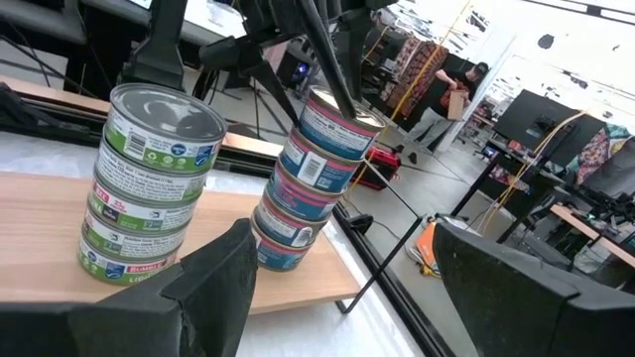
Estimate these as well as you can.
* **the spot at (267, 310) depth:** 0.3 metres
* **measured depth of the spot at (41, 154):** 0.4 metres
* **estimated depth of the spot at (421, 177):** 4.3 metres
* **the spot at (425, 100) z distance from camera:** 5.0 metres
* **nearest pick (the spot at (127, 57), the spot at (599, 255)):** The spot at (127, 57)
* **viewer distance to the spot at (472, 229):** 3.0 metres
